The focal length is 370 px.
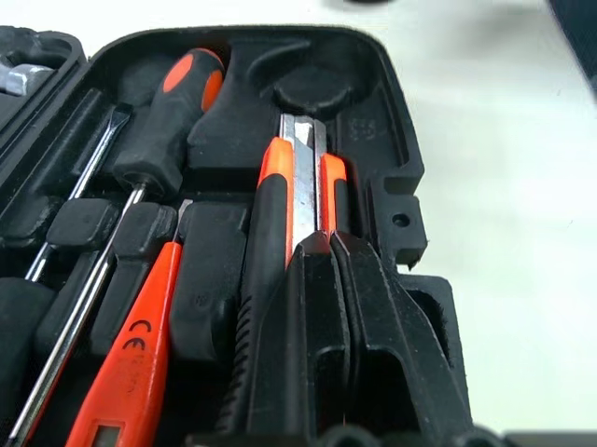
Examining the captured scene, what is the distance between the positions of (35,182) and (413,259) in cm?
12.7

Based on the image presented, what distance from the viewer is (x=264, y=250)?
94 millimetres

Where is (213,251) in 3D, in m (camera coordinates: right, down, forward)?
(-0.025, 0.008, 0.107)

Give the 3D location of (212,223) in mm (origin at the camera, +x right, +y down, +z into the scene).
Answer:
(-26, 0, 114)

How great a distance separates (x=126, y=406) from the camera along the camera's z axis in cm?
8.0

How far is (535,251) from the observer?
0.125 metres

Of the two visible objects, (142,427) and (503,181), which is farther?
(503,181)

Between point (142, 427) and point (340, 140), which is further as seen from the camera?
point (340, 140)

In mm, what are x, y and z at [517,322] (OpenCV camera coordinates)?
(65, 30, 110)

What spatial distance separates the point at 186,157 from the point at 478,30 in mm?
193

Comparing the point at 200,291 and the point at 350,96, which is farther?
the point at 350,96

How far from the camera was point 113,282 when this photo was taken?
105 millimetres

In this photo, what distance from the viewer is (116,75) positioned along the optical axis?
0.557 feet

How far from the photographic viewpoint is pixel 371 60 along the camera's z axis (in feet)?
0.533

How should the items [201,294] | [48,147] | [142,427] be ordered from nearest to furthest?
[142,427] < [201,294] < [48,147]

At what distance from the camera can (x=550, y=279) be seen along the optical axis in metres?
0.118

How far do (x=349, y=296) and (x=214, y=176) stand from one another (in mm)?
84

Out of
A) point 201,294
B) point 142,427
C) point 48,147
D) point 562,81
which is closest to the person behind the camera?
point 142,427

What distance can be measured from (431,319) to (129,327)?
7.5 centimetres

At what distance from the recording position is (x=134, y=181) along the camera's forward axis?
5.05 inches

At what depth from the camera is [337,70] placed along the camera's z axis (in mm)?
170

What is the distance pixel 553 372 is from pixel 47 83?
0.212 metres

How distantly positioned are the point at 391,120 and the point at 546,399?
10.0cm
